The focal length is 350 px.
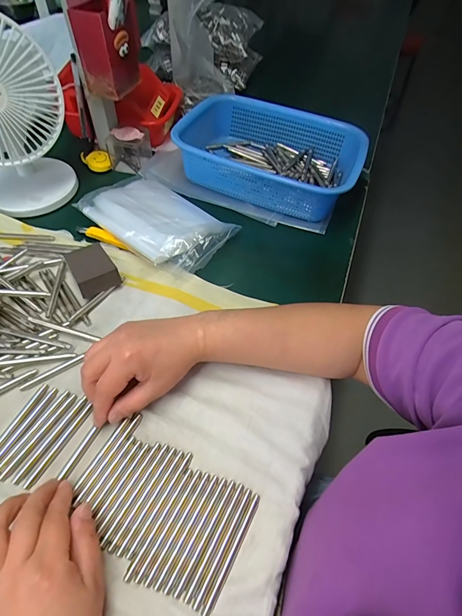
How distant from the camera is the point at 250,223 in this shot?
0.535m

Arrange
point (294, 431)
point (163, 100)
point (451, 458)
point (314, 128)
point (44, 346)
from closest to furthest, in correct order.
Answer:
point (451, 458), point (294, 431), point (44, 346), point (314, 128), point (163, 100)

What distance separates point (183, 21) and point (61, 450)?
0.740 m

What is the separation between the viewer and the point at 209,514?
305 millimetres

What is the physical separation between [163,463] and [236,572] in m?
0.107

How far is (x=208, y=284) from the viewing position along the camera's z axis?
0.460 metres

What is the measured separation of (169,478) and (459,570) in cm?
22.4

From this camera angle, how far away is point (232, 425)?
0.355 m

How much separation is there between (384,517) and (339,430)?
1.062ft

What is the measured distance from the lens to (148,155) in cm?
63.9

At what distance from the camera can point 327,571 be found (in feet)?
0.826

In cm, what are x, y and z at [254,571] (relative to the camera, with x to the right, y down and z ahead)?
(1.9, 21.6, 28.6)

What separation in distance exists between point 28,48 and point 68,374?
0.395 m

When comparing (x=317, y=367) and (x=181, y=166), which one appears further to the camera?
(x=181, y=166)

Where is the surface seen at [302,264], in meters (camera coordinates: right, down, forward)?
(0.102, -0.062, 0.498)

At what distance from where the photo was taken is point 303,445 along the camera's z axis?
1.142 feet

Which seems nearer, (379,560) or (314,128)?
(379,560)

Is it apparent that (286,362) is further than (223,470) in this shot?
Yes

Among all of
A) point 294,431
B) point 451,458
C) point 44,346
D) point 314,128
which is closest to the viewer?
point 451,458

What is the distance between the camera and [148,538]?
0.961 ft

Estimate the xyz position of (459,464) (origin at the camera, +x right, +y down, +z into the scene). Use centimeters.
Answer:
(14.4, 9.8, 21.9)

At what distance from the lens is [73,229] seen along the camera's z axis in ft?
1.698

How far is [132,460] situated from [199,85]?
28.27 inches
